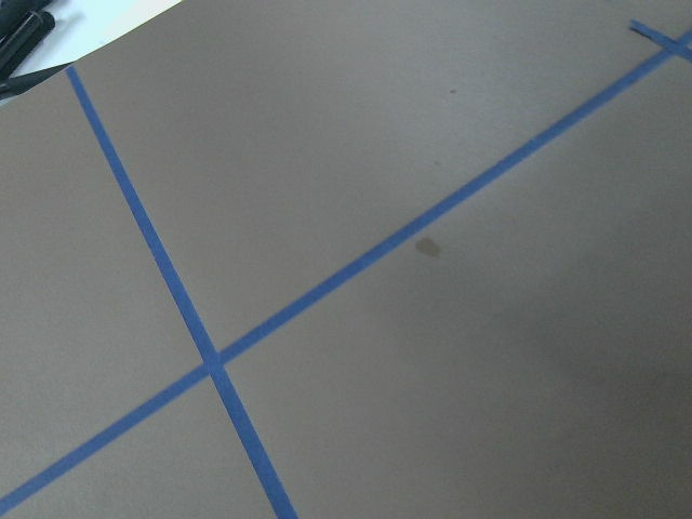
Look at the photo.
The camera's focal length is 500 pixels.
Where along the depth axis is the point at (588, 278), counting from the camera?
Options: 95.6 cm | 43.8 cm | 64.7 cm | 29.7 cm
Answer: 29.7 cm
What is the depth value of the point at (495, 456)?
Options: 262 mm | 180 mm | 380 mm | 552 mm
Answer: 262 mm
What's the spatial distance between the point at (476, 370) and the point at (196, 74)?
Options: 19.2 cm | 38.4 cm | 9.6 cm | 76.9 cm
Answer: 38.4 cm
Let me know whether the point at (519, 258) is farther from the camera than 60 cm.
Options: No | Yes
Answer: No
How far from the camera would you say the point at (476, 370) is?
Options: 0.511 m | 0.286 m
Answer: 0.286 m
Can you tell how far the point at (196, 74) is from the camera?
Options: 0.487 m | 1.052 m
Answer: 0.487 m
